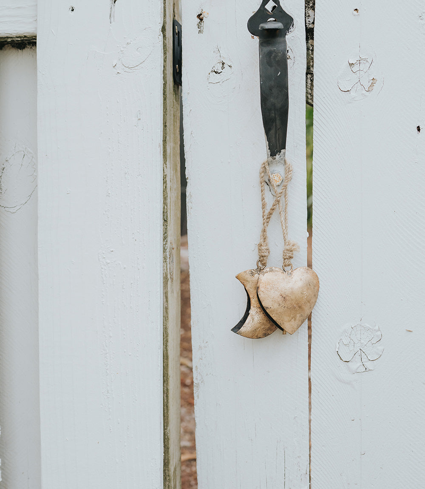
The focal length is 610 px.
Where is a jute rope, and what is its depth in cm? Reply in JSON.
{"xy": [270, 213], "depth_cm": 71.0}
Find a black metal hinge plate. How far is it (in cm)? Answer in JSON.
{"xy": [177, 52], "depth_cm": 73.0}
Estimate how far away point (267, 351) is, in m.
0.737
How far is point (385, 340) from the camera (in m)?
0.725
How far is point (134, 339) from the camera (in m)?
0.716
